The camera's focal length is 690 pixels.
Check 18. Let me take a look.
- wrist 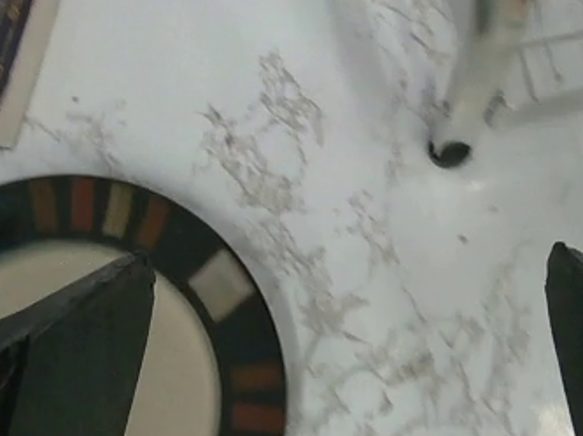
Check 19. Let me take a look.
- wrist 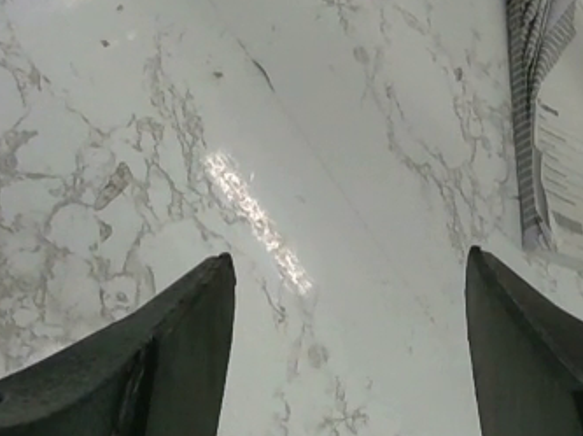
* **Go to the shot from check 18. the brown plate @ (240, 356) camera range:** 13.1in
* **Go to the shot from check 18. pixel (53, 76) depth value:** 15.4in
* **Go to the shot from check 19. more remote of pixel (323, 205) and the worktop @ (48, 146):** pixel (323, 205)
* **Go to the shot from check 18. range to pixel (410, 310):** 13.6in
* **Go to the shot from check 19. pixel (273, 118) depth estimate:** 15.1in
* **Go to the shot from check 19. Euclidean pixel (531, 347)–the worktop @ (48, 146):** 10.3in
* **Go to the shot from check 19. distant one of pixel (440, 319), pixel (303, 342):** pixel (440, 319)
